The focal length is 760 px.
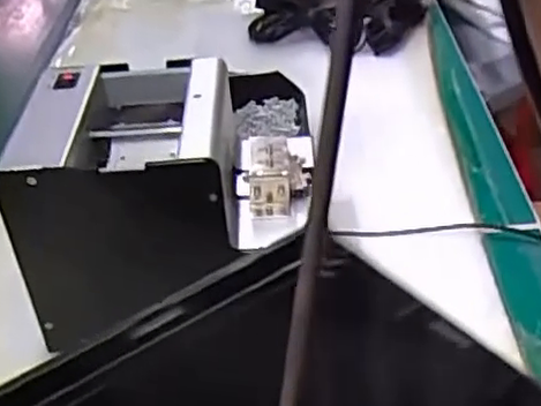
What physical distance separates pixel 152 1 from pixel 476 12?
1.725 ft

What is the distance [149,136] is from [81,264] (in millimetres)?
87

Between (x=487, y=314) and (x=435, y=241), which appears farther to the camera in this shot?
(x=435, y=241)

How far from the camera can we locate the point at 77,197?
42.1 cm

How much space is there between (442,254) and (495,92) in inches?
28.80

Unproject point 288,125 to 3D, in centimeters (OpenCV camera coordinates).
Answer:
(1.5, -6.4, 63.2)

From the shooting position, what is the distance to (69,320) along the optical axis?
474 mm

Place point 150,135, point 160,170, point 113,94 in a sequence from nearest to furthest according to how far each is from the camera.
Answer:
1. point 160,170
2. point 150,135
3. point 113,94

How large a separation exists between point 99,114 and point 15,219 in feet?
0.38

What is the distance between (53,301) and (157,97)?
0.15m

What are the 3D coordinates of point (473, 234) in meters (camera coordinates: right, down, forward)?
(0.146, 0.023, 0.550)

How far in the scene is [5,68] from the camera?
2.23 metres

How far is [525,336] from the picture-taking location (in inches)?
18.97

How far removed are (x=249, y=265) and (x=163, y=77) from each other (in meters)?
0.22

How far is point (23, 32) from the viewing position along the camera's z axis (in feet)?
7.43

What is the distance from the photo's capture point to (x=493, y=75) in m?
1.20

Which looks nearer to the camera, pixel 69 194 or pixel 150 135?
pixel 69 194

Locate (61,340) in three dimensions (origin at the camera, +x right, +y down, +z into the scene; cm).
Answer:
(-13.3, 8.8, 48.6)

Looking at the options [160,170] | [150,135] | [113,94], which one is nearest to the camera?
[160,170]

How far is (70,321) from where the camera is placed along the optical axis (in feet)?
1.56

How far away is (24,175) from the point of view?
1.348ft

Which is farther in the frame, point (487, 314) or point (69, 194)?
point (487, 314)

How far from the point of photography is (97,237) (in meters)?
0.44
